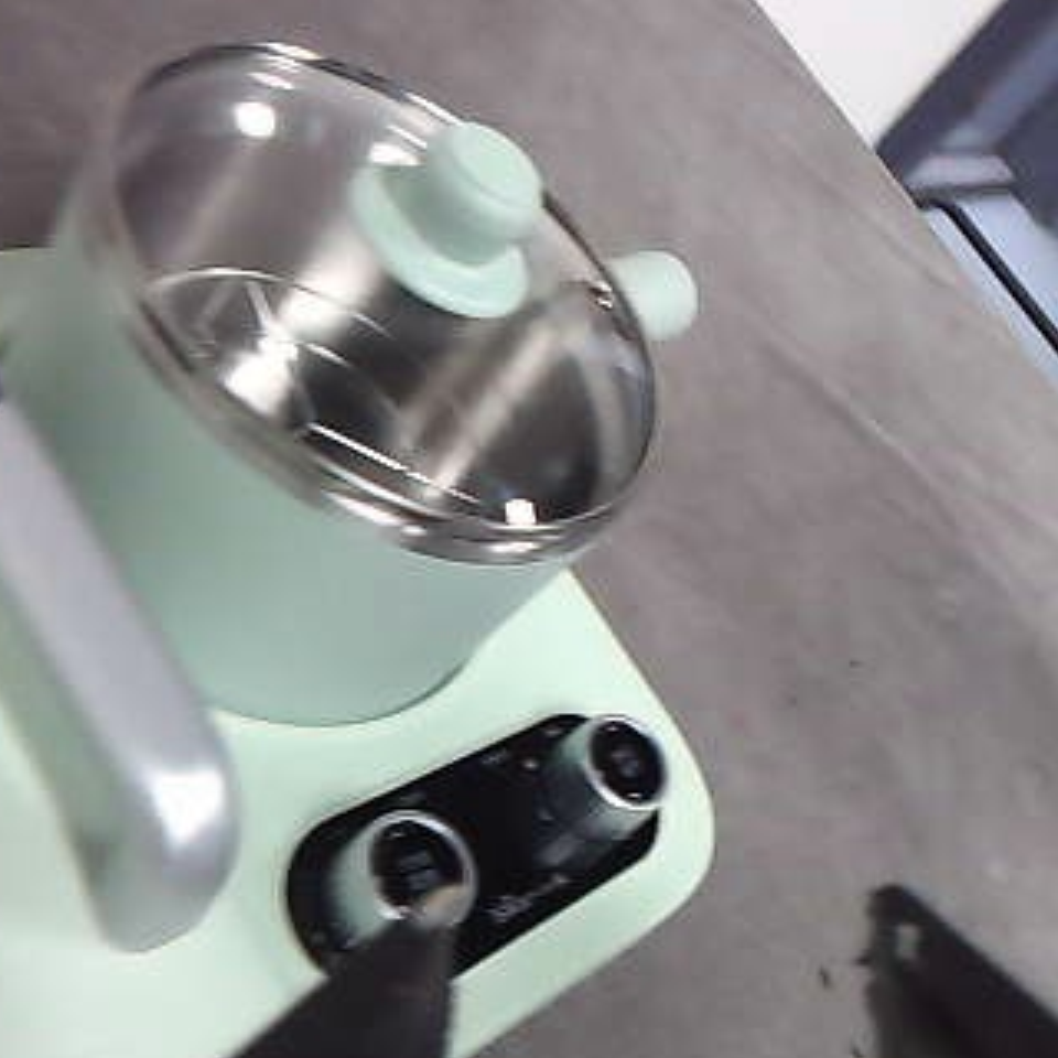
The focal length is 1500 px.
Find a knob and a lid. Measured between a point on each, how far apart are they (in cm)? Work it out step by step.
Knob: at (408, 867), depth ≈ 37.1 cm
Lid: at (368, 299), depth ≈ 36.8 cm
Difference across the image ≈ 14.0 cm
Depth difference = 37.1 - 36.8 = 0.3 cm
Total distance = √(difference across the image² + depth difference²) = √(14.0² + 0.3²) = 14.0 cm
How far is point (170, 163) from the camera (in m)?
0.383
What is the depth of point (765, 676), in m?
0.619
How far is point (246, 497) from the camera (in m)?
0.331
